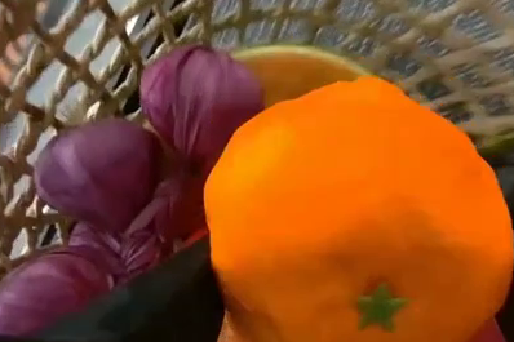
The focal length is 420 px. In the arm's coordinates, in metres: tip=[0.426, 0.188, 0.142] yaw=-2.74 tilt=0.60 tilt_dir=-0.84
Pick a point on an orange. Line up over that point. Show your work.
Orange: at (358, 236)
Where the gripper would land: (358, 249)
Gap right in the image ≈ 0.004 m
Gap up in the image ≈ 0.000 m
Image right, in the arm's axes = (cos(yaw), sin(yaw)) = (cos(-2.74), sin(-2.74)) = (-0.920, -0.391)
Image up, in the arm's axes = (-sin(yaw), cos(yaw)) = (0.391, -0.920)
Move = gap right × image right + gap up × image up = 0.004 × (-0.920, -0.391) + 0.000 × (0.391, -0.920) = (-0.004, -0.002) m
New position = tip + move = (0.426, 0.188) + (-0.004, -0.002) = (0.422, 0.186) m
Length of the move = √((-0.004)² + (-0.002)²) = 0.004 m
Lined up before the move (within 0.02 m)? 0.004 < 0.02, so yes
